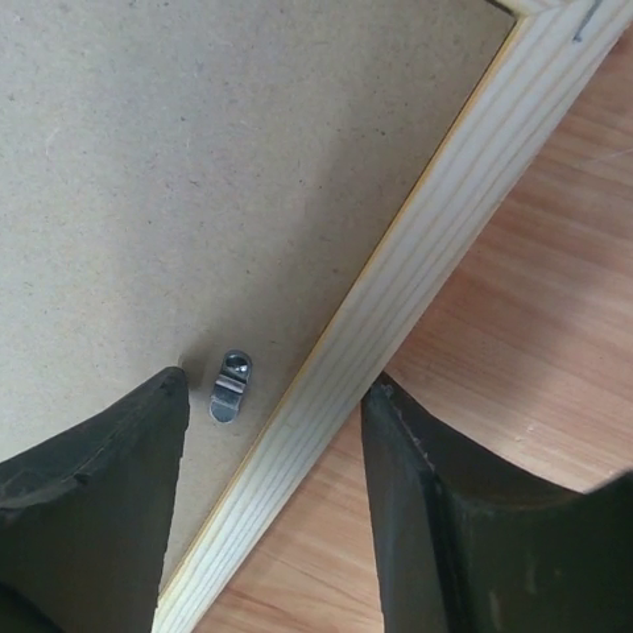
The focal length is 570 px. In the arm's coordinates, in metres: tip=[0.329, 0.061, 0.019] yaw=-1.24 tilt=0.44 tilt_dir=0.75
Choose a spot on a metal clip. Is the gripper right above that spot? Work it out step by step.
Metal clip: pixel (230, 388)
Going straight down, the gripper lands at: (270, 379)
Gap right in the picture ~ -0.010 m
Gap up in the picture ~ -0.003 m
Picture right, in the arm's axes = (cos(yaw), sin(yaw)) = (cos(-1.24), sin(-1.24)) = (0.325, -0.946)
Picture up, in the arm's axes = (-sin(yaw), cos(yaw)) = (0.946, 0.325)
Move = gap right * picture right + gap up * picture up = -0.010 * (0.325, -0.946) + (-0.003) * (0.946, 0.325) = (-0.006, 0.008) m
Target = tip + move = (0.329, 0.061) + (-0.006, 0.008) = (0.323, 0.069) m
Distance to move = sqrt((-0.006)**2 + 0.008**2) = 0.010 m
Lined up (within 0.02 m)? 0.010 < 0.02, so yes
